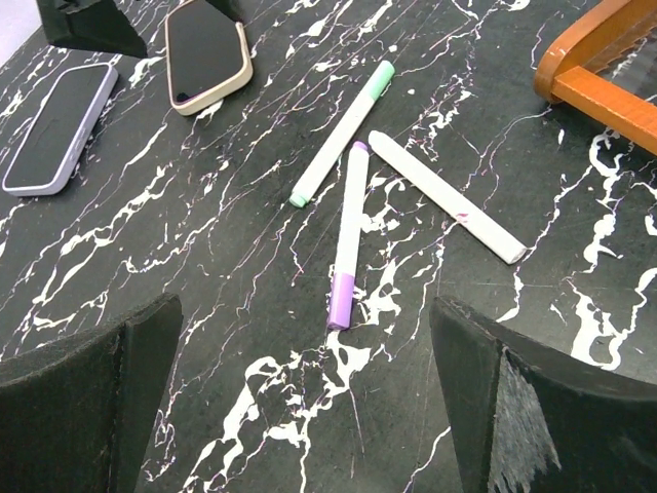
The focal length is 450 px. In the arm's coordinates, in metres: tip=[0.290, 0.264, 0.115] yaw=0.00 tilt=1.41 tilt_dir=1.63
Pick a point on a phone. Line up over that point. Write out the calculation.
Phone: at (48, 151)
Where the gripper would land: (378, 373)
Offset right in the picture ≈ -0.291 m
Offset up in the picture ≈ 0.230 m
Picture right, in the arm's axes = (cos(yaw), sin(yaw)) = (cos(0.00), sin(0.00)) = (1.000, 0.000)
Picture up, in the arm's axes = (-sin(yaw), cos(yaw)) = (0.000, 1.000)
Move = offset right * picture right + offset up * picture up = -0.291 * (1.000, 0.000) + 0.230 * (0.000, 1.000) = (-0.291, 0.230) m
Target = tip + move = (0.290, 0.264) + (-0.291, 0.230) = (-0.001, 0.494) m
Length of the move = sqrt((-0.291)^2 + 0.230^2) = 0.371 m
Lined up to begin with (within 0.02 m)? 0.371 >= 0.02, so no
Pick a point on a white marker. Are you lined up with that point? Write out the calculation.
White marker: at (465, 213)
Where the gripper would land: (378, 373)
Offset right in the picture ≈ 0.058 m
Offset up in the picture ≈ 0.078 m
Picture right, in the arm's axes = (cos(yaw), sin(yaw)) = (cos(0.00), sin(0.00)) = (1.000, 0.000)
Picture up, in the arm's axes = (-sin(yaw), cos(yaw)) = (0.000, 1.000)
Move = offset right * picture right + offset up * picture up = 0.058 * (1.000, 0.000) + 0.078 * (0.000, 1.000) = (0.058, 0.078) m
Target = tip + move = (0.290, 0.264) + (0.058, 0.078) = (0.348, 0.342) m
Length of the move = sqrt(0.058^2 + 0.078^2) = 0.097 m
Lined up (within 0.02 m)? 0.097 >= 0.02, so no
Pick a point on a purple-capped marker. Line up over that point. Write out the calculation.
Purple-capped marker: at (356, 166)
Where the gripper would land: (378, 373)
Offset right in the picture ≈ -0.001 m
Offset up in the picture ≈ 0.128 m
Picture right, in the arm's axes = (cos(yaw), sin(yaw)) = (cos(0.00), sin(0.00)) = (1.000, 0.000)
Picture up, in the arm's axes = (-sin(yaw), cos(yaw)) = (0.000, 1.000)
Move = offset right * picture right + offset up * picture up = -0.001 * (1.000, 0.000) + 0.128 * (0.000, 1.000) = (-0.001, 0.128) m
Target = tip + move = (0.290, 0.264) + (-0.001, 0.128) = (0.289, 0.392) m
Length of the move = sqrt((-0.001)^2 + 0.128^2) = 0.128 m
Lined up to begin with (within 0.02 m)? 0.128 >= 0.02, so no
